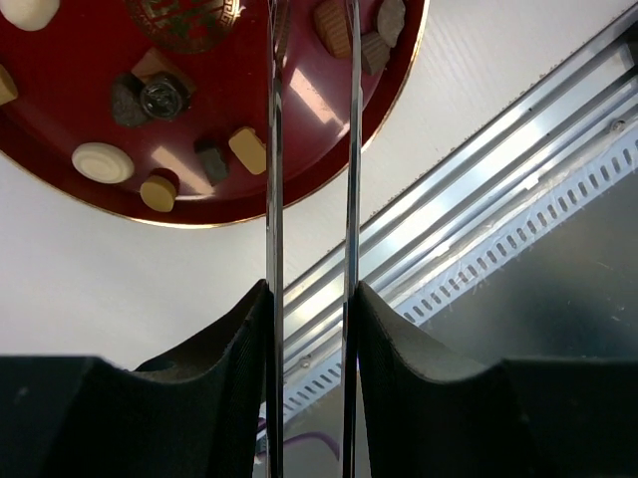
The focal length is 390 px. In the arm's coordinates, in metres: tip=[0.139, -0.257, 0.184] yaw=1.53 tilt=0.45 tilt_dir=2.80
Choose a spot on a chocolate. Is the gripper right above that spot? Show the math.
Chocolate: at (127, 112)
Where the gripper would land: (280, 169)
Gap right in the picture ≈ -0.099 m
Gap up in the picture ≈ 0.046 m
Picture right, in the arm's axes = (cos(yaw), sin(yaw)) = (cos(1.53), sin(1.53)) = (0.041, 0.999)
Picture up, in the arm's axes = (-sin(yaw), cos(yaw)) = (-0.999, 0.041)
Move = gap right * picture right + gap up * picture up = -0.099 * (0.041, 0.999) + 0.046 * (-0.999, 0.041) = (-0.050, -0.097) m
Goal = tip + move = (0.139, -0.257) + (-0.050, -0.097) = (0.089, -0.354) m
Distance to move = sqrt((-0.050)^2 + (-0.097)^2) = 0.109 m
Lined up (within 0.02 m)? 0.109 >= 0.02, so no
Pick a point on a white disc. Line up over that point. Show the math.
White disc: at (101, 161)
Where the gripper would land: (280, 169)
Gap right in the picture ≈ -0.124 m
Gap up in the picture ≈ 0.013 m
Picture right, in the arm's axes = (cos(yaw), sin(yaw)) = (cos(1.53), sin(1.53)) = (0.041, 0.999)
Picture up, in the arm's axes = (-sin(yaw), cos(yaw)) = (-0.999, 0.041)
Move = gap right * picture right + gap up * picture up = -0.124 * (0.041, 0.999) + 0.013 * (-0.999, 0.041) = (-0.018, -0.123) m
Goal = tip + move = (0.139, -0.257) + (-0.018, -0.123) = (0.121, -0.380) m
Distance to move = sqrt((-0.018)^2 + (-0.123)^2) = 0.124 m
Lined up already (within 0.02 m)? 0.124 >= 0.02, so no
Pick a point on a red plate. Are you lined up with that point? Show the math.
Red plate: at (65, 65)
Where the gripper would land: (280, 169)
Gap right in the picture ≈ -0.135 m
Gap up in the picture ≈ 0.074 m
Picture right, in the arm's axes = (cos(yaw), sin(yaw)) = (cos(1.53), sin(1.53)) = (0.041, 0.999)
Picture up, in the arm's axes = (-sin(yaw), cos(yaw)) = (-0.999, 0.041)
Move = gap right * picture right + gap up * picture up = -0.135 * (0.041, 0.999) + 0.074 * (-0.999, 0.041) = (-0.079, -0.132) m
Goal = tip + move = (0.139, -0.257) + (-0.079, -0.132) = (0.060, -0.389) m
Distance to move = sqrt((-0.079)^2 + (-0.132)^2) = 0.154 m
Lined up (within 0.02 m)? 0.154 >= 0.02, so no
